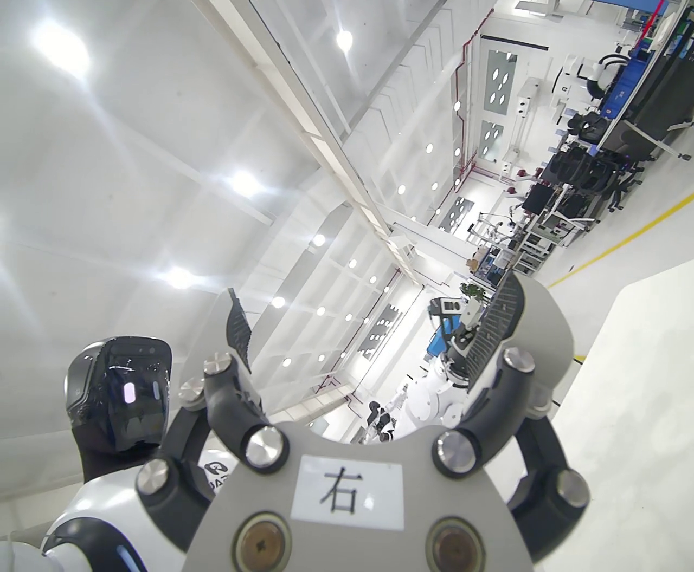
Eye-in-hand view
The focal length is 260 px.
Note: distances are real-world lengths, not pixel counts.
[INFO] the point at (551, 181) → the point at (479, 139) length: 3.53 m
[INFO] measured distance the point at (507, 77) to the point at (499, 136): 1.33 m
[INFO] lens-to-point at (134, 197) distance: 2.75 m
